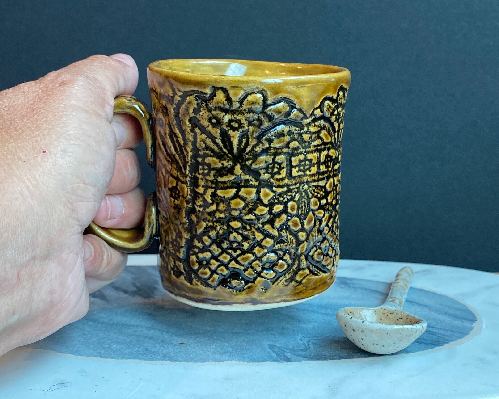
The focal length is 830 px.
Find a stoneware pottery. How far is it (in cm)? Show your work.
Location: (242, 179)
Endpoints: (238, 308), (244, 61)
Apparent size = √((244 − 238)² + (308 − 61)²) = 247 px
True size ≈ 10.8 cm
Distance = focal length × true size / apparent size = 830 × 10.8 / 247 = 36.3 cm
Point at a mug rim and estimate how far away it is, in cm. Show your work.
Location: (272, 77)
Endpoints: (147, 67), (349, 76)
Apparent size = √((349 − 147)² + (76 − 67)²) = 202 px
True size ≈ 8.5 cm
Distance = focal length × true size / apparent size = 830 × 8.5 / 202 = 34.9 cm
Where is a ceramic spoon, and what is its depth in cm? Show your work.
Location: (383, 321)
Endpoints: (352, 341), (413, 278)
Apparent size = √((413 − 352)² + (341 − 278)²) = 88 px
True size ≈ 3.9 cm
Distance = focal length × true size / apparent size = 830 × 3.9 / 88 = 36.8 cm
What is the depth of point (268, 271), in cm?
36.2
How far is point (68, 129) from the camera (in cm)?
34.3
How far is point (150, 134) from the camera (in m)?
0.383
